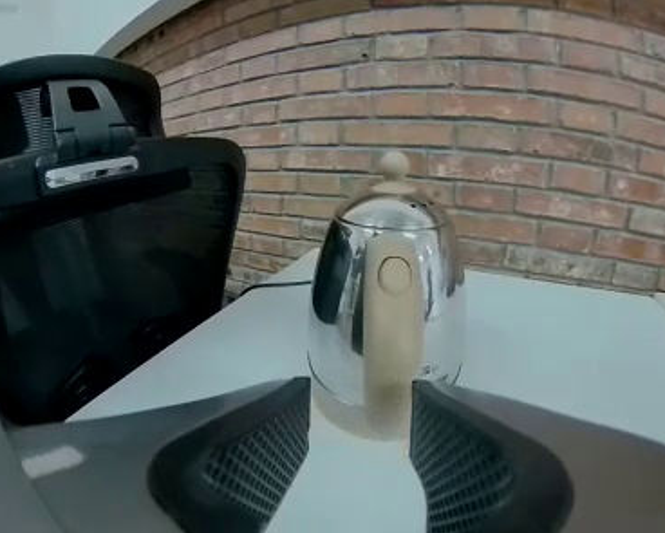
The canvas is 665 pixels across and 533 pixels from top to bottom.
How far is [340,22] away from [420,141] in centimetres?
32.6

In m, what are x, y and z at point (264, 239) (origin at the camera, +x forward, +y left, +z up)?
(0.767, 0.192, 0.075)

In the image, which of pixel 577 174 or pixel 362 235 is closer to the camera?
pixel 362 235

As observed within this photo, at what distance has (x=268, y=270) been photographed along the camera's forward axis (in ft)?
2.63

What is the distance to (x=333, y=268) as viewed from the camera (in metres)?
0.21

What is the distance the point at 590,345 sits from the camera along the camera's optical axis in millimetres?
285

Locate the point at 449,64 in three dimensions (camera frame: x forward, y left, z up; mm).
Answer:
(414, -216, 389)

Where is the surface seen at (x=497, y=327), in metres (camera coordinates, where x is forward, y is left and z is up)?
(0.357, -0.241, -0.095)

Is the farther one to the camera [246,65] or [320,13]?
[246,65]

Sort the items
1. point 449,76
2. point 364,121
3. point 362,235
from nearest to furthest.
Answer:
point 362,235 < point 449,76 < point 364,121

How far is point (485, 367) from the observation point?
0.961 ft

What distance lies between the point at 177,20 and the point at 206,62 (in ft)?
0.81

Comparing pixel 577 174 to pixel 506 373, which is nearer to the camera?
pixel 506 373

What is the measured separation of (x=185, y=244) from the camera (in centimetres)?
40.5

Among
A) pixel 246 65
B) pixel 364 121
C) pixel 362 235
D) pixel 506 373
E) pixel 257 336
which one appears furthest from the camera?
pixel 246 65

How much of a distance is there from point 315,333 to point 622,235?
24.40 inches

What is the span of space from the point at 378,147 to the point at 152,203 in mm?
430

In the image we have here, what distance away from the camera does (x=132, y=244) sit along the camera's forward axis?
1.078ft

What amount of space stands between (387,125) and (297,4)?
38.3 centimetres

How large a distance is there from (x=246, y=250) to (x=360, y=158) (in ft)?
1.47

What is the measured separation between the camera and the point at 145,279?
37.0 centimetres

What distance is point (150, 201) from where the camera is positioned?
1.059 ft

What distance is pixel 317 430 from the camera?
245 millimetres
